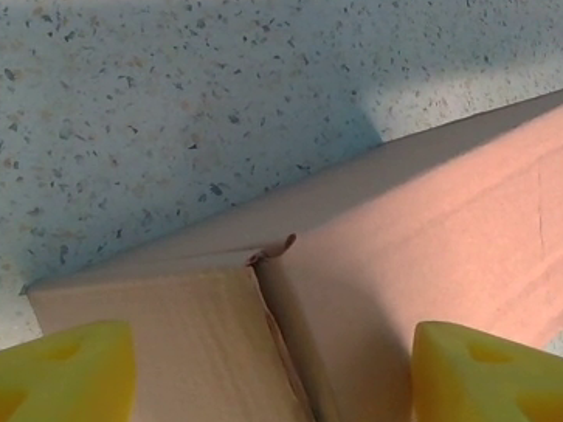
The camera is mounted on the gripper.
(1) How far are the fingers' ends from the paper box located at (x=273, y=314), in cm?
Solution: 1.2 cm
